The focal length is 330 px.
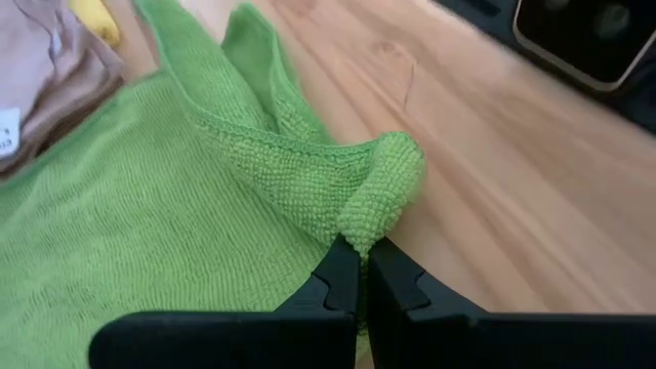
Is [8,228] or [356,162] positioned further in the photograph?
[8,228]

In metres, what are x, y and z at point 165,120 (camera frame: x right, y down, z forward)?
(-0.090, -0.037, 0.180)

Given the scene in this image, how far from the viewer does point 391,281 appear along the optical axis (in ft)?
0.23

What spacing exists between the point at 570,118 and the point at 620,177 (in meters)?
0.03

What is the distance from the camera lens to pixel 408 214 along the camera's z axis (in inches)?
4.78

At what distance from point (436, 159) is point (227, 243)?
91 millimetres

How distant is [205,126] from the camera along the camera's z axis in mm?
145

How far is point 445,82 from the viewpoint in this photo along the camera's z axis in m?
0.14

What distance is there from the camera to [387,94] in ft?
0.48

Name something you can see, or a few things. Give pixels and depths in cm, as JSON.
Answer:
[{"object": "towel", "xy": [361, 228], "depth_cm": 9.4}]

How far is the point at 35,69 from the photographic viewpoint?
218 mm

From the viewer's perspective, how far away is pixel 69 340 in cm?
14.2

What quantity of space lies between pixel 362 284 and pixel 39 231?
0.606 feet

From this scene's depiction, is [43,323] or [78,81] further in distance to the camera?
[78,81]

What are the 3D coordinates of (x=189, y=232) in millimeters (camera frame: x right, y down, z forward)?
(-63, 20, 146)

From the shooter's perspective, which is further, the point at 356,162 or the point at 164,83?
the point at 164,83

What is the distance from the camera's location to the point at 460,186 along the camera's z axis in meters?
0.12

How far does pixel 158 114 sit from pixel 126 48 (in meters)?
0.10
